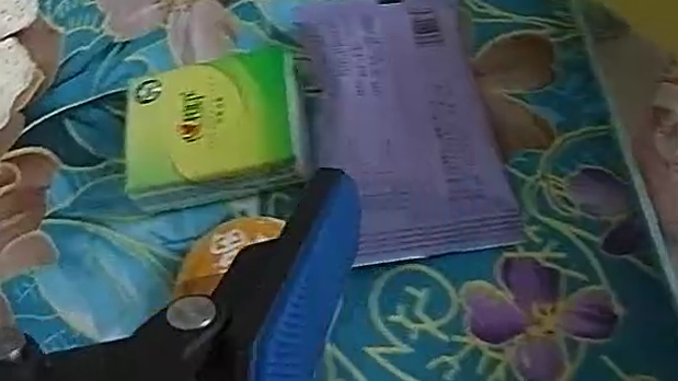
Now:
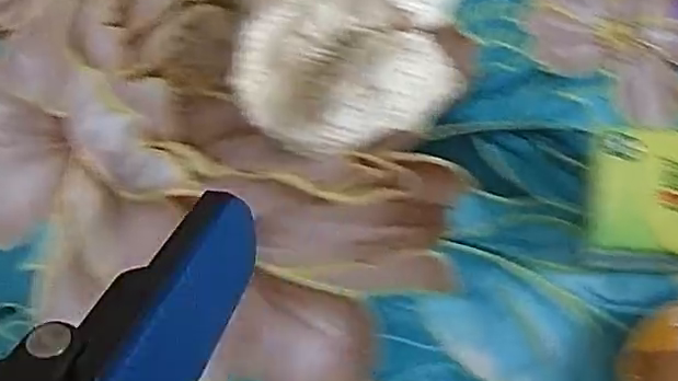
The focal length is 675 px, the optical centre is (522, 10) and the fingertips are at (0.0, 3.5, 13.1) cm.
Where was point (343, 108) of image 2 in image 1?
out of view
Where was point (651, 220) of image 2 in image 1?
[172, 154]
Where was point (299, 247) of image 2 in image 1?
out of view
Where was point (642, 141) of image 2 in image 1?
[161, 82]
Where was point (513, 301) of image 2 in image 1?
[98, 259]
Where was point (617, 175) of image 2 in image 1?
[140, 121]
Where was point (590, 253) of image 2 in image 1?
[135, 199]
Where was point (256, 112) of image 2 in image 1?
out of view
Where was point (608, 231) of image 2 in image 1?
[137, 175]
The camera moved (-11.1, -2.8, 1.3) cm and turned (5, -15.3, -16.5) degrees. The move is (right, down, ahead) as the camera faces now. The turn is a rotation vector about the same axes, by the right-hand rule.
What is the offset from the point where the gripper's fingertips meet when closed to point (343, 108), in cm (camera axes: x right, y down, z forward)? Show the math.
Match in image 1: out of view, so can't triangulate
Depth by eye: about 22.3 cm
Right of the camera: about -6.1 cm
Down from the camera: about 3.3 cm
From the fingertips = (right, down, depth) - fingertips = (-6.1, 3.3, 22.3) - (0.0, 3.5, 13.1) = (-6.1, -0.2, 9.2) cm
Between the fingers? no
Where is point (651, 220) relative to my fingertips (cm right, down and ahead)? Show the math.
Match in image 1: (172, 154)
Lens distortion: too large to triangulate
Depth by eye: about 20.3 cm
Right of the camera: about 4.0 cm
Down from the camera: about 6.6 cm
From the fingertips = (right, down, depth) - fingertips = (4.0, 6.6, 20.3) - (0.0, 3.5, 13.1) = (4.0, 3.1, 7.2) cm
Between the fingers? no
